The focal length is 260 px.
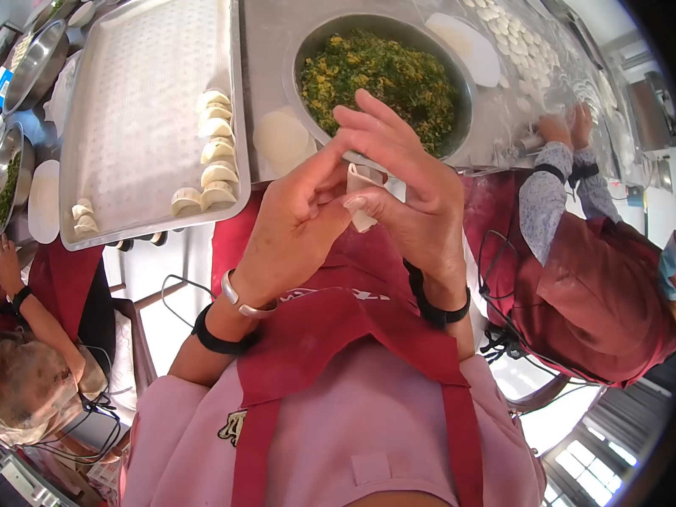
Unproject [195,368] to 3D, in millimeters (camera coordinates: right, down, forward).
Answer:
(-143, 123, 221)

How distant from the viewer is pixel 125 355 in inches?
19.23

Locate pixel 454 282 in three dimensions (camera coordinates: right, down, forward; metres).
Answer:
(0.104, 0.026, 0.213)

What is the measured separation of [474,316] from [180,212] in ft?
2.210

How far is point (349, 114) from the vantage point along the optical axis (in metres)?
0.165

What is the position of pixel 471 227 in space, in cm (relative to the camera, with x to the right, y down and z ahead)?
(30.7, -5.5, 53.5)

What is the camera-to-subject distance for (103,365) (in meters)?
0.401

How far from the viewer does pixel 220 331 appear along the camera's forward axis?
206mm

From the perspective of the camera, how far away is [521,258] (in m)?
0.435

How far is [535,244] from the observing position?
0.306 m

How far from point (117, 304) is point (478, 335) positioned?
3.165 ft

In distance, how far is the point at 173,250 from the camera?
936mm

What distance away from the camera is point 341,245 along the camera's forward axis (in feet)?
1.413

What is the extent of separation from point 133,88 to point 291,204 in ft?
1.538

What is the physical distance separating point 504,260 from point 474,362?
28.3 centimetres

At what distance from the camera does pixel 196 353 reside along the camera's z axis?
221mm

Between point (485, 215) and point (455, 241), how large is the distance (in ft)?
1.340
